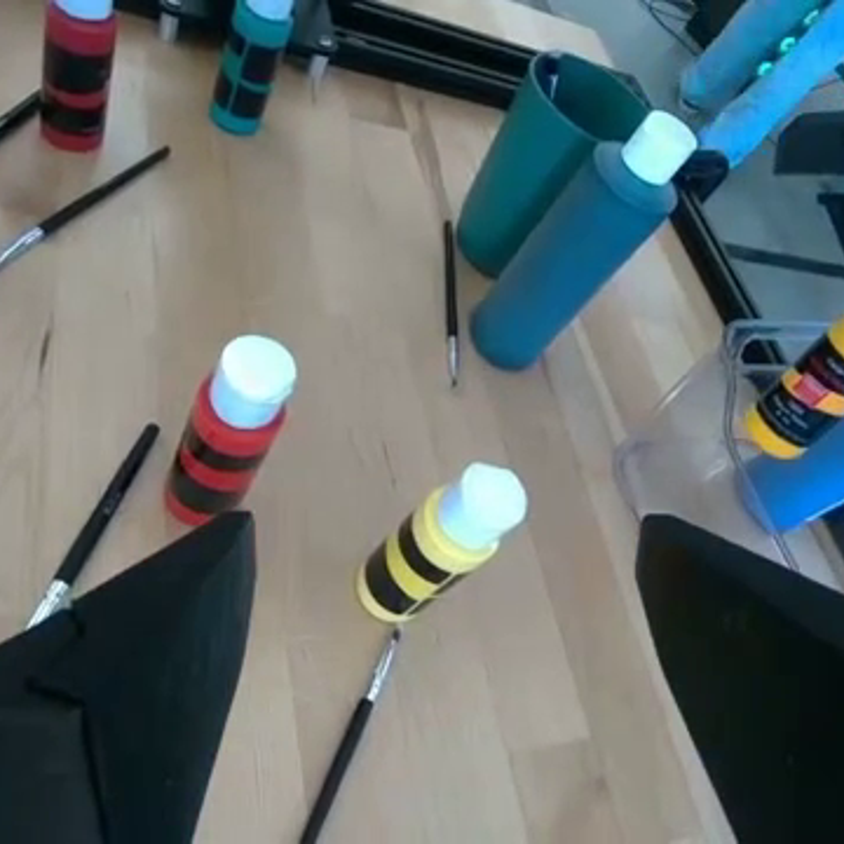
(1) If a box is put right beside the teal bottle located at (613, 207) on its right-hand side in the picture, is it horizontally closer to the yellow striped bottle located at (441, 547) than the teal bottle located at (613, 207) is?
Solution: No.
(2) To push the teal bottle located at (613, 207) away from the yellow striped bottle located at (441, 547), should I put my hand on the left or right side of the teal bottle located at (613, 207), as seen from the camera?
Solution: Left.
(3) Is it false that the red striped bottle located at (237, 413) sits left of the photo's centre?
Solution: No.
